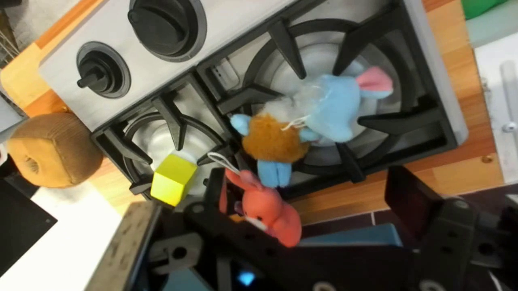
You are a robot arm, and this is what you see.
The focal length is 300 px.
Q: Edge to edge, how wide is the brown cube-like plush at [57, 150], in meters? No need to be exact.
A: 0.07 meters
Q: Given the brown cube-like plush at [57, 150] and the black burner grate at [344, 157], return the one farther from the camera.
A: the brown cube-like plush
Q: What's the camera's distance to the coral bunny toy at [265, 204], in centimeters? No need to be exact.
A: 23 centimeters
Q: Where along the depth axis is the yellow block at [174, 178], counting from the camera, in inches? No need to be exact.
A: 10 inches
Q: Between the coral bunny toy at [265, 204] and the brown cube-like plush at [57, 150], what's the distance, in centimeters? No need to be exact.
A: 19 centimeters
